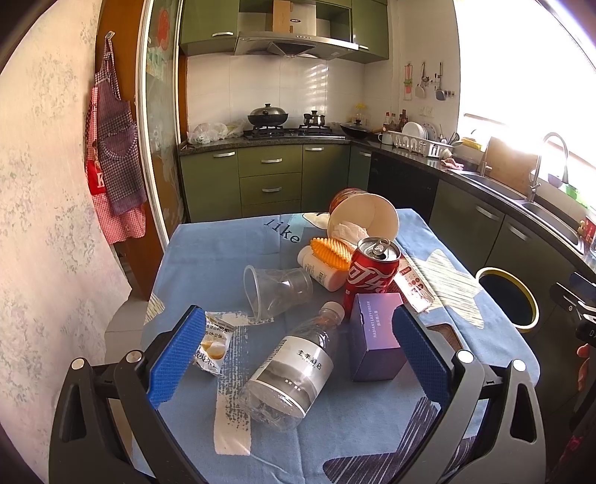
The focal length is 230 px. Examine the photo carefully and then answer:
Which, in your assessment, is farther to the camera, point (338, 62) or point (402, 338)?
point (338, 62)

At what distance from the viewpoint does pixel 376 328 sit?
0.678ft

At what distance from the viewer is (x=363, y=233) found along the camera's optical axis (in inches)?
14.61

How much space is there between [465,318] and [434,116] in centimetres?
167.4

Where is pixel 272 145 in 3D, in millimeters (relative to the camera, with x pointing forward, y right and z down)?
(1464, -159, -686)

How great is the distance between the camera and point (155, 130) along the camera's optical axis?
34.84 inches

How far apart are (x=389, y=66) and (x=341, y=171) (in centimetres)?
114.9

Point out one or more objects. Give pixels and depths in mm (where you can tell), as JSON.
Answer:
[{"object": "clear cup", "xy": [275, 290]}, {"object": "purple box", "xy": [376, 335], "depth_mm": 199}, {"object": "white bottle", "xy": [322, 269], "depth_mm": 338}, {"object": "clear plastic bottle", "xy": [292, 366]}, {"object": "paper bucket", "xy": [363, 220], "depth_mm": 401}, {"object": "snack wrapper", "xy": [213, 346], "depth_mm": 239}]

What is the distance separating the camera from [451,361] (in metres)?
0.061

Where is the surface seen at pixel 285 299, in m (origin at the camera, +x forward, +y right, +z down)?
(0.288, -0.013, 0.069)

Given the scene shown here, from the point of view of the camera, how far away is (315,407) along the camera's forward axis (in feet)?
0.660

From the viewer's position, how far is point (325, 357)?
212 millimetres

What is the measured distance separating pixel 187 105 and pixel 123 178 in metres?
1.178

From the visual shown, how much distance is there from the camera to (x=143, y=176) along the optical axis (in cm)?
82.3

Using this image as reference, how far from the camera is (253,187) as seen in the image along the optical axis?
157.7 cm

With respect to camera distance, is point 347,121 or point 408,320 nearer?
point 408,320

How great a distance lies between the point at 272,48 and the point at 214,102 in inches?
26.51

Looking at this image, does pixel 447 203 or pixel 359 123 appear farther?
pixel 359 123
